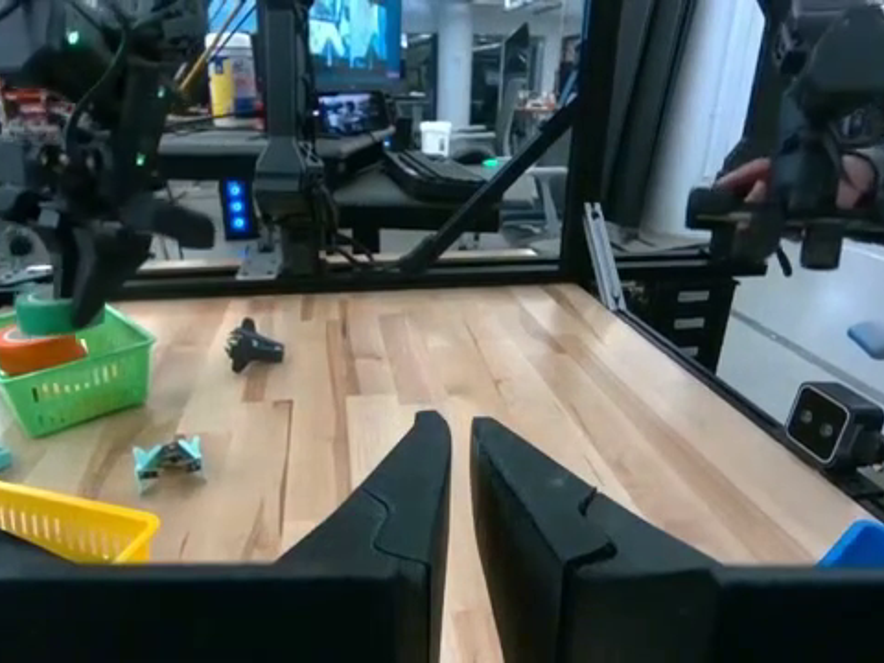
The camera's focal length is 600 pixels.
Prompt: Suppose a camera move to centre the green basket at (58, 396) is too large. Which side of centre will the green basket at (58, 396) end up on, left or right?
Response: right

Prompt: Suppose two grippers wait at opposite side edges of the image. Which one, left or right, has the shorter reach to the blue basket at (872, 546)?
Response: right

